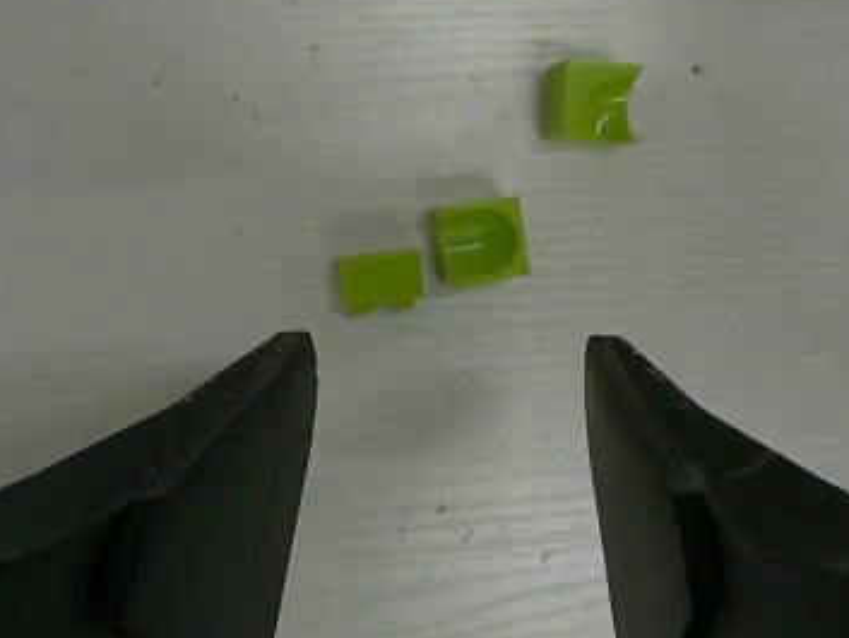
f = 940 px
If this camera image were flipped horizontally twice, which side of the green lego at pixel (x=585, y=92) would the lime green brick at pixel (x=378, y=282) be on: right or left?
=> Left
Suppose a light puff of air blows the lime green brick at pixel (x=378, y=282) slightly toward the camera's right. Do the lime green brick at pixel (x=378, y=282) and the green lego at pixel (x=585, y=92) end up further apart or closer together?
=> Closer together
